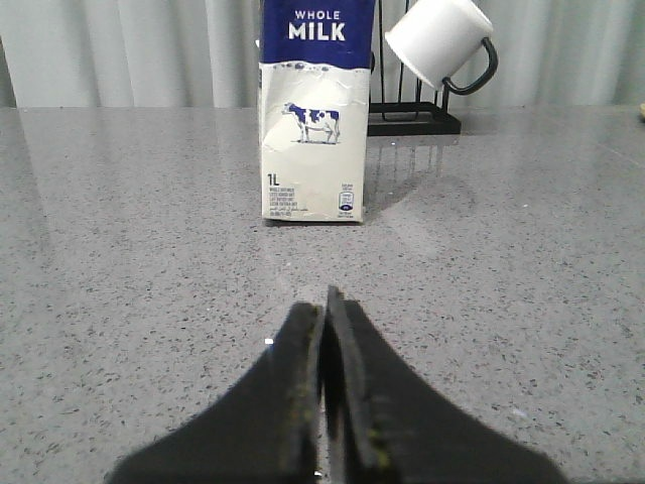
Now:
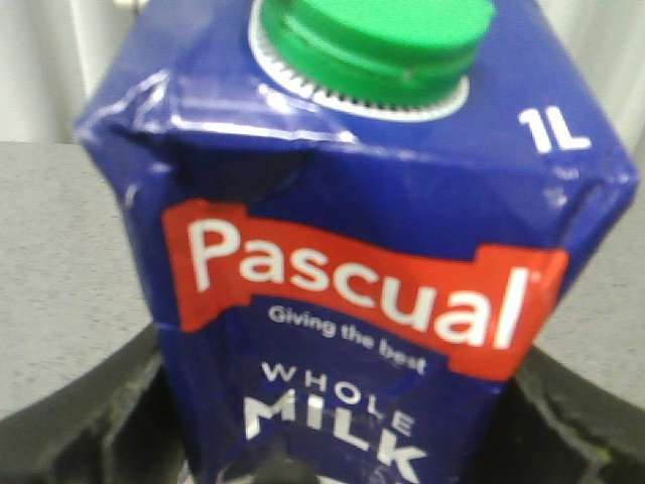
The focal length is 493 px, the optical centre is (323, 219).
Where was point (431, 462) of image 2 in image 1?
out of view
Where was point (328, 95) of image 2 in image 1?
out of view
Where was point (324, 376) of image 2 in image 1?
out of view
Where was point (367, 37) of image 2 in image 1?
out of view
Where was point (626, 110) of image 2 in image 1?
[604, 55]
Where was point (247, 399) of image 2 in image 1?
out of view
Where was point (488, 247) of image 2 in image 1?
out of view
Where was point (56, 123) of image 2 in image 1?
[190, 95]
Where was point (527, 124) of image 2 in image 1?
out of view
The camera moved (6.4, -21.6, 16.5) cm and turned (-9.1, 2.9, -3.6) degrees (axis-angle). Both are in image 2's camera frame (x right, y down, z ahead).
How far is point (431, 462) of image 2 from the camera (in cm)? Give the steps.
Match in image 1: out of view, so can't triangulate
Depth by eye ≈ 8.4 cm
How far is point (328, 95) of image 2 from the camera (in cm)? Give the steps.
Match in image 1: out of view, so can't triangulate
Depth by eye ≈ 5.7 cm
